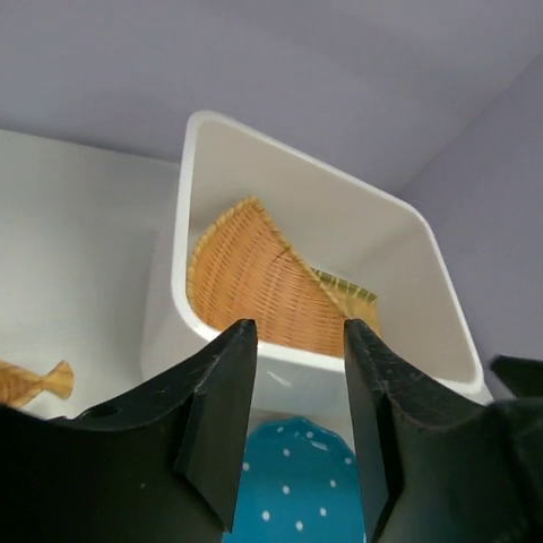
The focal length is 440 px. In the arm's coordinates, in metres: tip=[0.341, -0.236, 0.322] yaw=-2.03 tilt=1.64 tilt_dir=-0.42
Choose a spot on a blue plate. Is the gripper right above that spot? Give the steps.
Blue plate: at (298, 485)
Where the gripper would land: (84, 532)
Error right in the image ≈ 0.186 m
Error up in the image ≈ 0.068 m
Image right, in the arm's axes = (cos(yaw), sin(yaw)) = (cos(-2.03), sin(-2.03)) = (-0.443, -0.896)
Image up, in the arm's axes = (-sin(yaw), cos(yaw)) = (0.896, -0.443)
Move = error right × image right + error up × image up = 0.186 × (-0.443, -0.896) + 0.068 × (0.896, -0.443) = (-0.021, -0.197) m
New position = tip + move = (0.341, -0.236) + (-0.021, -0.197) = (0.320, -0.433) m
Length of the move = √((-0.021)² + (-0.197)²) = 0.198 m
Lined up (within 0.02 m)? 0.198 ≥ 0.02, so no
